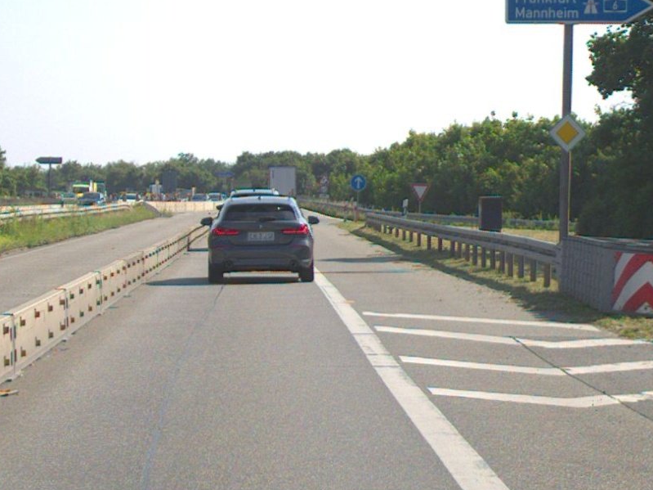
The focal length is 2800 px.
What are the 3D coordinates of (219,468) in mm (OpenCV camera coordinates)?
(-599, 1240, 15695)

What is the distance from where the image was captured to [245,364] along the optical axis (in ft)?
81.9

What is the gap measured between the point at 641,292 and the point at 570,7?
25.1 metres

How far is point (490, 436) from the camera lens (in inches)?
709

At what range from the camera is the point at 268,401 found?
2073 cm

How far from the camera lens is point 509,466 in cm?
1593

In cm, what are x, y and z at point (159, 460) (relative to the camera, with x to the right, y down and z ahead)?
(-97, 124, 1628)

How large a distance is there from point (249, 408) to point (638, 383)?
4597 millimetres

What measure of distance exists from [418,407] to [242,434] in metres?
2.31

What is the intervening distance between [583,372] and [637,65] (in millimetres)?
48576

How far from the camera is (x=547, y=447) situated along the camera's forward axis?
56.5 ft

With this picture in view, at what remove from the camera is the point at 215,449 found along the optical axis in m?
16.9

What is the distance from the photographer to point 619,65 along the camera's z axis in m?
72.5

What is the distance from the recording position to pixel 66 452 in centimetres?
1698

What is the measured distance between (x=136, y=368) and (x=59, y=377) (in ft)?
4.51

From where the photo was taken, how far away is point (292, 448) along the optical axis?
17.0 m

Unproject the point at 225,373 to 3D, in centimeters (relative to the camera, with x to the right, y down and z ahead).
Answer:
(-86, 108, 2377)
